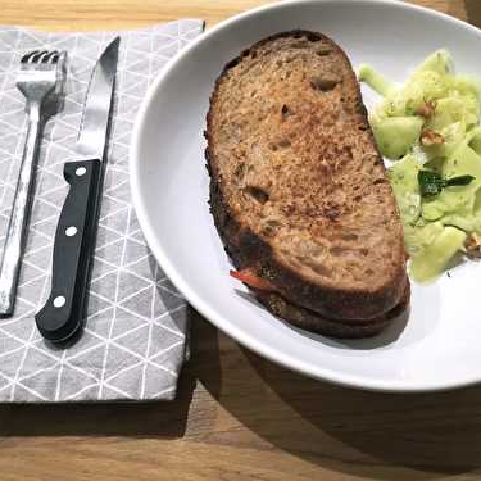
(1) Set the gripper width for the table knife near column 81, row 209: how wide is it? Answer in a sentence.
Solution: From the image, the width of the table knife near column 81, row 209 is estimated at 0.8 inches.
(2) Set the gripper width for the toasted bread slice near column 303, row 180: how wide is it? Answer in a sentence.
Solution: From the image, the width of the toasted bread slice near column 303, row 180 is estimated at 4.1 inches.
